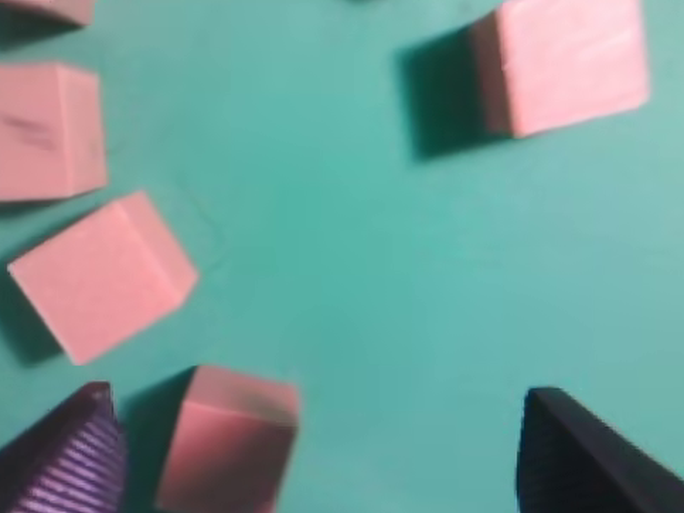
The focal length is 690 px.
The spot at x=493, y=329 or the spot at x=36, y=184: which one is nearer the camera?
The spot at x=36, y=184
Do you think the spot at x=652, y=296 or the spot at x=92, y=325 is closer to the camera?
The spot at x=92, y=325
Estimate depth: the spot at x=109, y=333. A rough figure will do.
About 168mm
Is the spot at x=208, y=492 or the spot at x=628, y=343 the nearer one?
The spot at x=208, y=492
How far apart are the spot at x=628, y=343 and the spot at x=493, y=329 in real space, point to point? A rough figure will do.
About 41mm
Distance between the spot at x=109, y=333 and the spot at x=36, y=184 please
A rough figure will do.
About 39mm
